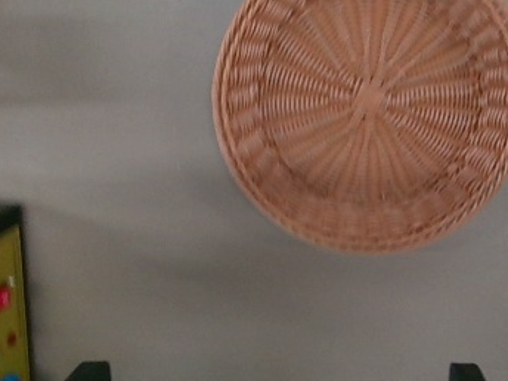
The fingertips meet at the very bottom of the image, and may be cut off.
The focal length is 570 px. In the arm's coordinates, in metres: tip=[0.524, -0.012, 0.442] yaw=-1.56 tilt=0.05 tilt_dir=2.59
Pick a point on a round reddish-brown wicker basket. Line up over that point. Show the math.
Round reddish-brown wicker basket: pixel (371, 90)
Spot straight below the gripper: (325, 150)
Error right in the picture ≈ 0.047 m
Error up in the picture ≈ 0.060 m
Picture right, in the arm's axes = (cos(yaw), sin(yaw)) = (cos(-1.56), sin(-1.56)) = (0.011, -1.000)
Picture up, in the arm's axes = (-sin(yaw), cos(yaw)) = (1.000, 0.011)
Move = error right * picture right + error up * picture up = 0.047 * (0.011, -1.000) + 0.060 * (1.000, 0.011) = (0.061, -0.046) m
Target = tip + move = (0.524, -0.012) + (0.061, -0.046) = (0.585, -0.058) m
Distance to move = sqrt(0.061^2 + (-0.046)^2) = 0.076 m
Lined up to begin with (within 0.02 m)? 0.076 >= 0.02, so no
